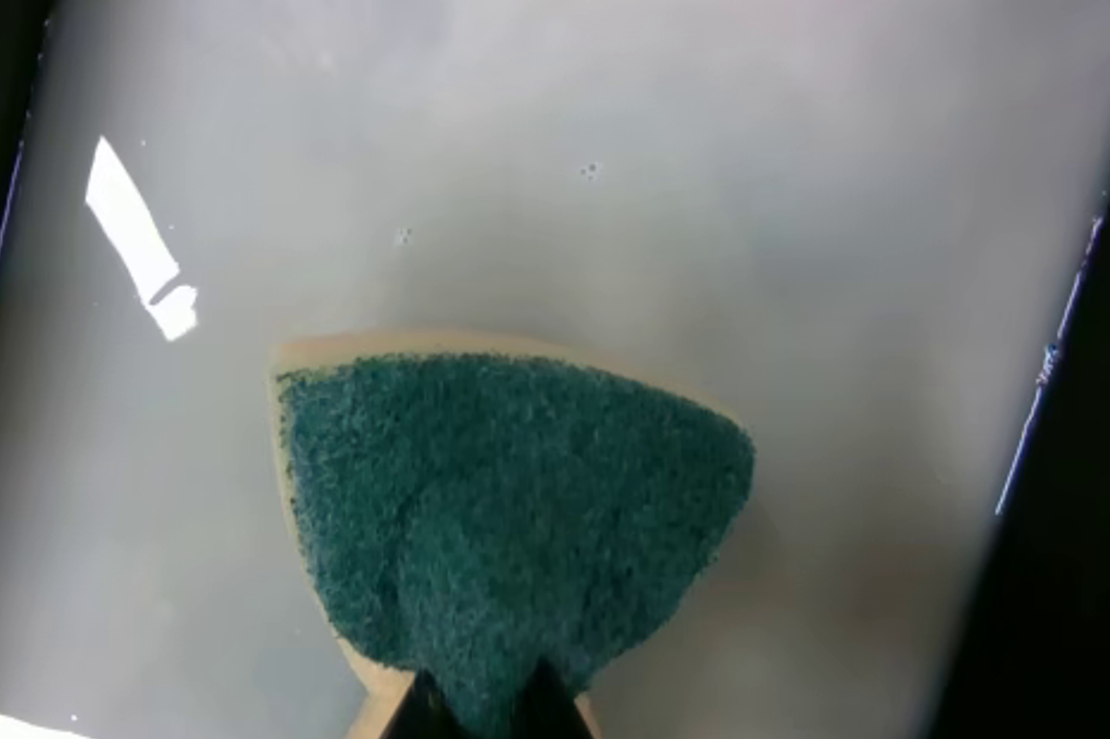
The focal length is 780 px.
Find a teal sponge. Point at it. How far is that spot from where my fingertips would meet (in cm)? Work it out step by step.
Where the fingertips would meet: pixel (484, 705), depth ≈ 9.5 cm
Teal sponge: pixel (520, 487), depth ≈ 9.3 cm
Ahead = object depth - fingertip depth = 9.3 - 9.5 = -0.2 cm
Right of the fingertips ≈ 0.4 cm
Down from the fingertips ≈ -2.7 cm
Straight-line distance = √(ahead² + right² + down²) = √((-0.2)² + 0.4² + (-2.7)²) = 2.7 cm
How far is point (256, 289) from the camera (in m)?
0.122
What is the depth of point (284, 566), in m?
0.128
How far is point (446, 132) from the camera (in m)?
0.122
